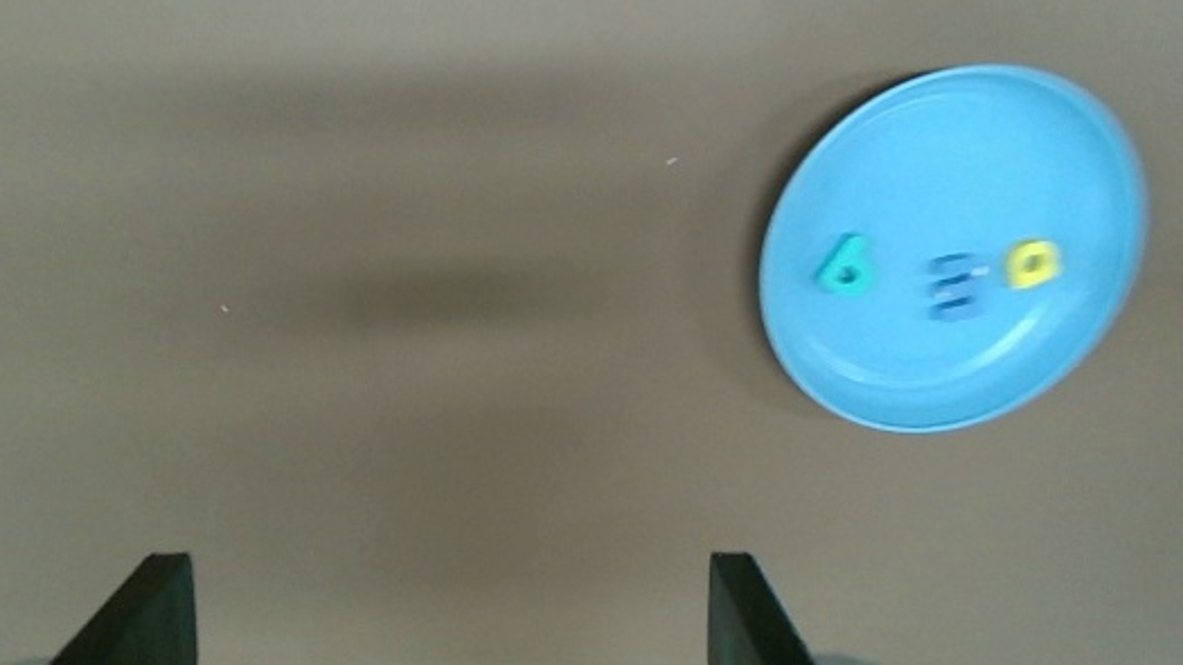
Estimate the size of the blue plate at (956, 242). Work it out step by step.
Actual size ≈ 19.9 cm
Edges: (769, 340), (1136, 156)
Apparent size = √((1136 − 769)² + (340 − 156)²) = 411 px
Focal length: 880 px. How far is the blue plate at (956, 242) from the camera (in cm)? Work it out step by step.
Distance = focal length × actual size / apparent size = 880 × 19.9 / 411 = 42.6 cm
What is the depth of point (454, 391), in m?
0.464
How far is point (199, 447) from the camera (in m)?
0.464
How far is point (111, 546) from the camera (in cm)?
47.9
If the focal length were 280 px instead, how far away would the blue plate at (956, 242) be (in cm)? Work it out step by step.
Distance = focal length × actual size / apparent size = 280 × 19.9 / 411 = 13.6 cm
